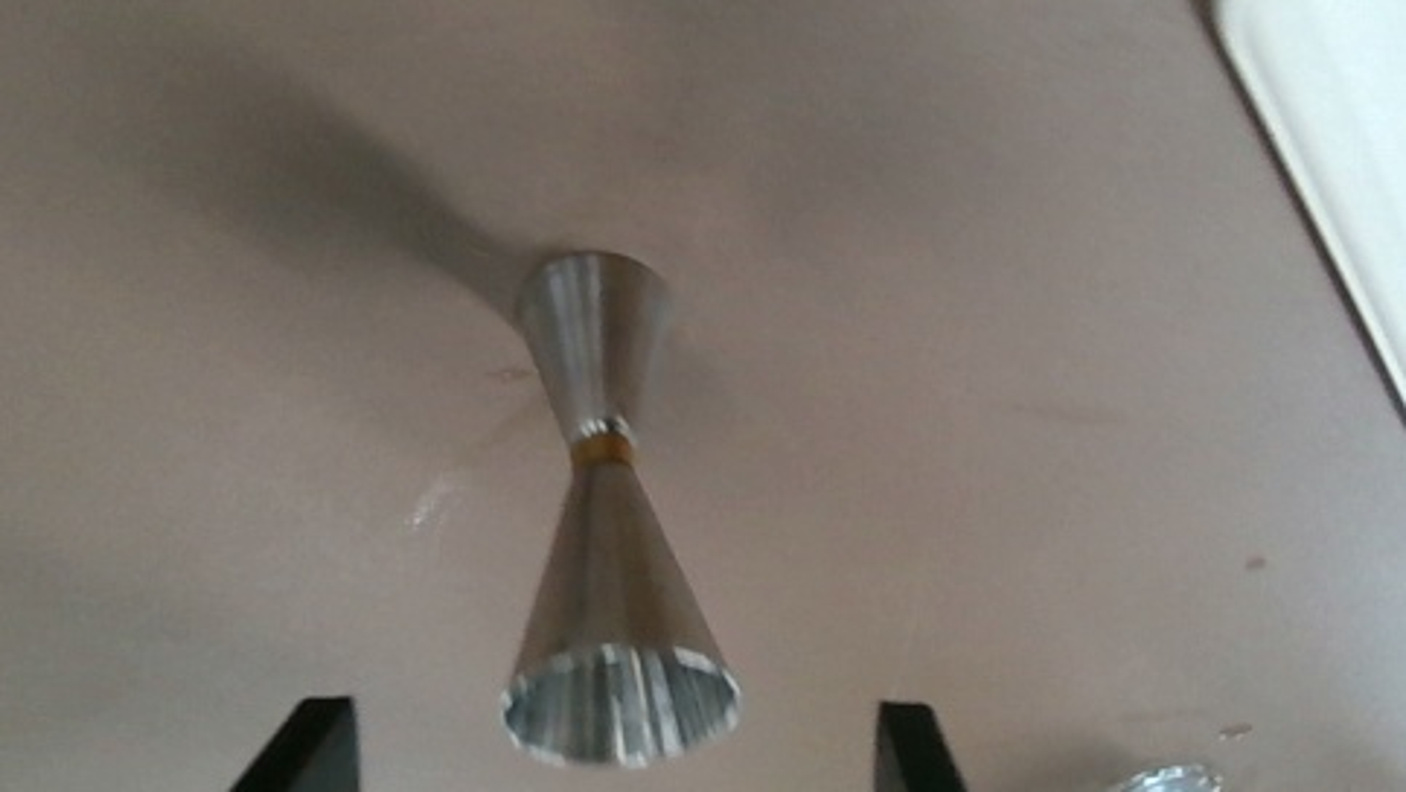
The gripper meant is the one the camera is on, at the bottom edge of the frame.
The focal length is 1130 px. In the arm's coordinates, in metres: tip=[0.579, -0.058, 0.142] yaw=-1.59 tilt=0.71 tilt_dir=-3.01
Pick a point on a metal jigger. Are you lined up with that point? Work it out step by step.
Metal jigger: pixel (601, 528)
Spot straight below the gripper: (557, 185)
Gap right in the picture ≈ 0.002 m
Gap up in the picture ≈ -0.039 m
Picture right, in the arm's axes = (cos(yaw), sin(yaw)) = (cos(-1.59), sin(-1.59)) = (-0.019, -1.000)
Picture up, in the arm's axes = (-sin(yaw), cos(yaw)) = (1.000, -0.019)
Move = gap right × picture right + gap up × picture up = 0.002 × (-0.019, -1.000) + (-0.039) × (1.000, -0.019) = (-0.039, -0.001) m
New position = tip + move = (0.579, -0.058) + (-0.039, -0.001) = (0.540, -0.059) m
Distance to move = √((-0.039)² + (-0.001)²) = 0.039 m
Lined up (within 0.02 m)? 0.039 ≥ 0.02, so no
